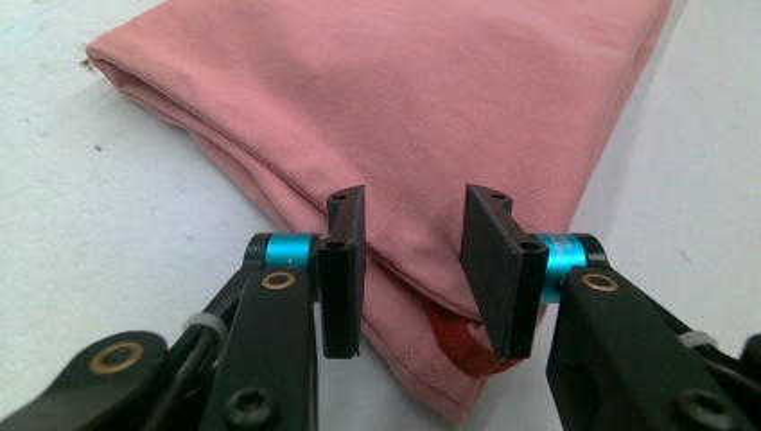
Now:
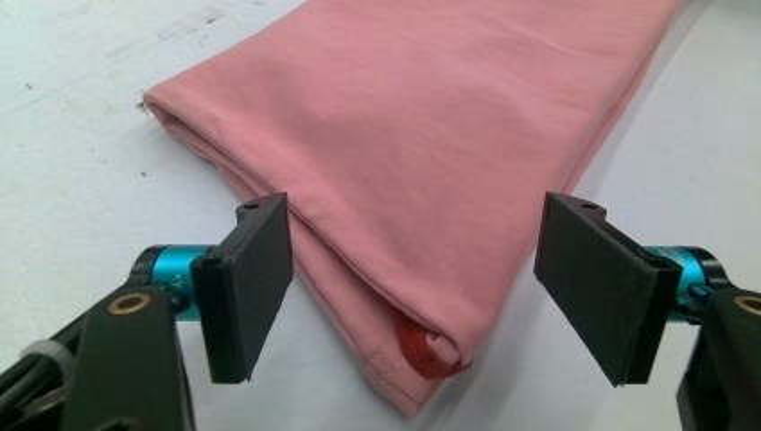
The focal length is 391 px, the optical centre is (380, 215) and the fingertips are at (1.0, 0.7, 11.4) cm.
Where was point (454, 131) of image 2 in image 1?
[477, 75]
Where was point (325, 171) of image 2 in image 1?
[328, 134]
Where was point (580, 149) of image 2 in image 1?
[617, 92]
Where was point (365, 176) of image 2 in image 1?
[376, 138]
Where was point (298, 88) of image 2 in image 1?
[283, 33]
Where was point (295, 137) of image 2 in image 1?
[286, 94]
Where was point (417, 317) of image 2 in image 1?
[454, 307]
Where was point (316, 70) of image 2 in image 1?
[303, 14]
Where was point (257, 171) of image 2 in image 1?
[246, 140]
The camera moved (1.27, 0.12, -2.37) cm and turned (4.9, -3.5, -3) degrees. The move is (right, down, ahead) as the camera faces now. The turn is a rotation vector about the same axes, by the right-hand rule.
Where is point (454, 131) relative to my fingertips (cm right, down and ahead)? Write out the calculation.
Match in image 1: (477, 75)
Lens distortion: small
Corrected for the turn = (477, 75) rotated by (-4.9, 3.5, 3) degrees = (506, 115)
Parallax in x = 506 − 454 = 52 px
Pixels from centre = 506 − 380 = 126 px
Depth = (focal length × move right − pixels from centre × move ahead) ÷ parallax = (391 × 1.27 − 126 × (-2.37)) ÷ 52 = (496.57 − (-298.62)) ÷ 52 = 795.19 ÷ 52 = 15.3 cm
Right of the camera = (x − centre x) × depth ÷ focal length = (454 − 380) × 15.3 ÷ 391 = 2.9 cm
Down from the camera = (y − centre y) × depth ÷ focal length = (131 − 215) × 15.3 ÷ 391 = -3.3 cm
From the fingertips = (right, down, depth) − fingertips = (2.9, -3.3, 15.3) − (1.0, 0.7, 11.4) = (1.9, -4.0, 3.9) cm
Is that point where the fingertips would close? no
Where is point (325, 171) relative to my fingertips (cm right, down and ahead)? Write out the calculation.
Match in image 1: (328, 134)
Lens distortion: small
Corrected for the turn = (328, 134) rotated by (-4.9, 3.5, 3) degrees = (356, 167)
Parallax in x = 356 − 325 = 31 px
Pixels from centre = 356 − 380 = -24 px
Depth = (focal length × move right − pixels from centre × move ahead) ÷ parallax = (391 × 1.27 − (-24) × (-2.37)) ÷ 31 = (496.57 − 56.88) ÷ 31 = 439.69 ÷ 31 = 14.2 cm
Right of the camera = (x − centre x) × depth ÷ focal length = (325 − 380) × 14.2 ÷ 391 = -2.0 cm
Down from the camera = (y − centre y) × depth ÷ focal length = (171 − 215) × 14.2 ÷ 391 = -1.6 cm
From the fingertips = (right, down, depth) − fingertips = (-2.0, -1.6, 14.2) − (1.0, 0.7, 11.4) = (-3.0, -2.3, 2.8) cm
Is that point where the fingertips would close? no
